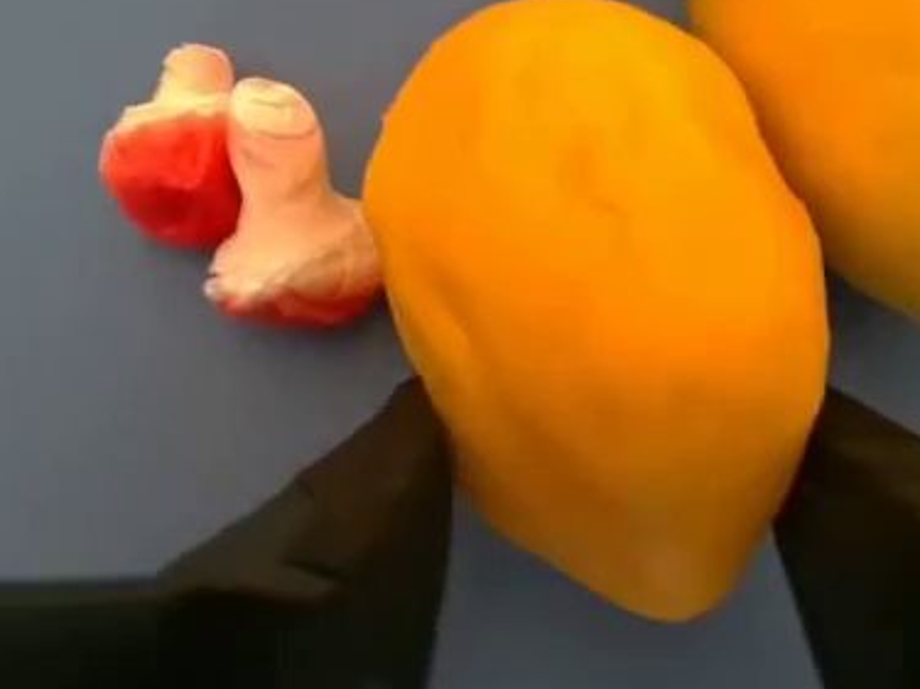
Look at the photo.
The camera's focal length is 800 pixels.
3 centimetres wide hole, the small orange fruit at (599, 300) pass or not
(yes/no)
no
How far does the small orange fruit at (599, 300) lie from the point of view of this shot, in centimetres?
8.0 centimetres
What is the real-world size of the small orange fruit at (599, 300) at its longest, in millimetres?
73 millimetres
